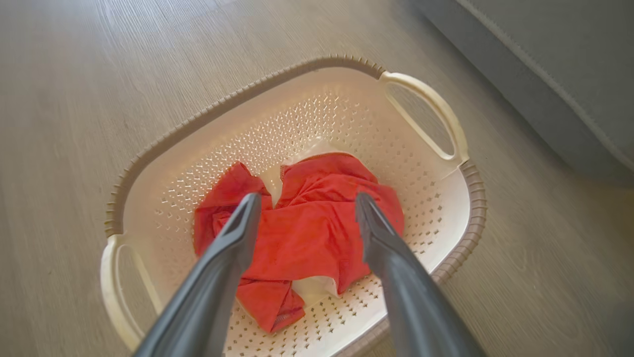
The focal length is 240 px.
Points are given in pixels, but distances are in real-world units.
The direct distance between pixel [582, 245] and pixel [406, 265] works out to 0.48 m.
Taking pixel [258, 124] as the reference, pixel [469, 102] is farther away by 0.15 m.
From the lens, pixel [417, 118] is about 0.42 m away.
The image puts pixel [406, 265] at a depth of 0.07 m.
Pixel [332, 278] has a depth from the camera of 0.27 m.
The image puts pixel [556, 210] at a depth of 0.37 m.
